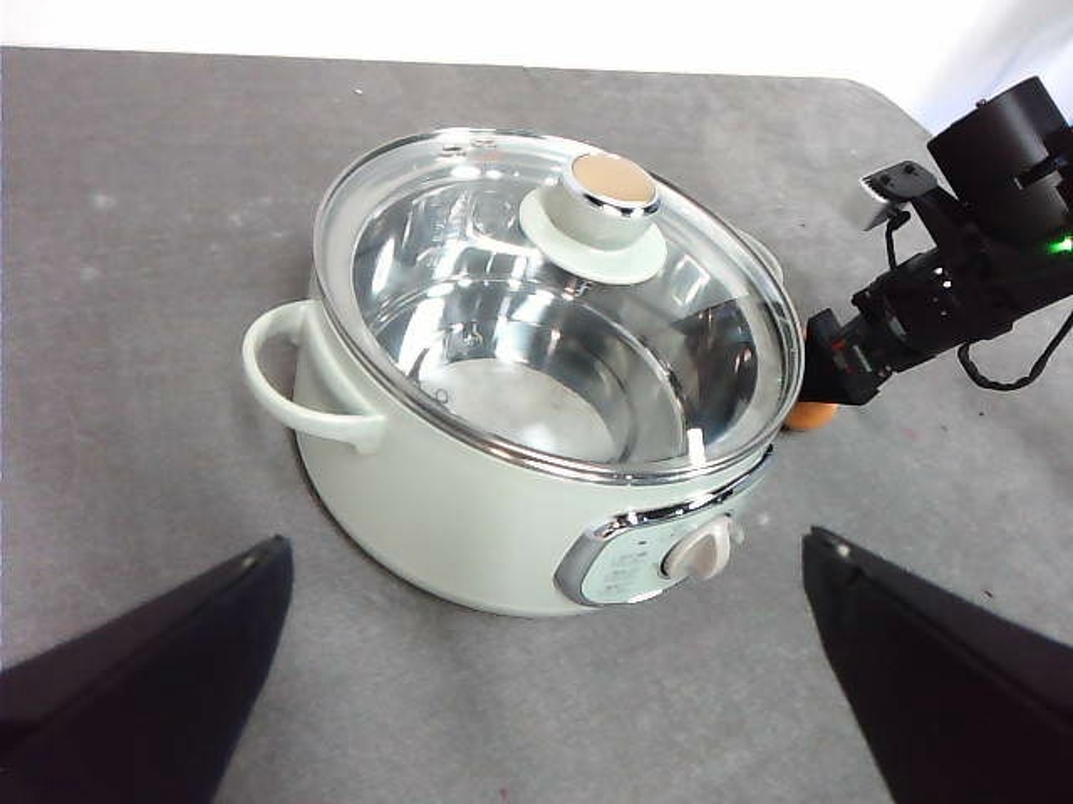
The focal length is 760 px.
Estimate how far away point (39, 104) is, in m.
0.559
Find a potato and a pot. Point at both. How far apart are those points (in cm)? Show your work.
Potato: pixel (812, 416), depth ≈ 53.3 cm
Pot: pixel (503, 503), depth ≈ 30.1 cm
Offset across the image ≈ 20.4 cm
Depth offset = 53.3 − 30.1 = 23.2 cm
Straight-line distance = √(offset across the image² + depth offset²) = √(20.4² + 23.2²) = 30.9 cm
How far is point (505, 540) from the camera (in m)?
0.317
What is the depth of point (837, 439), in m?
0.556
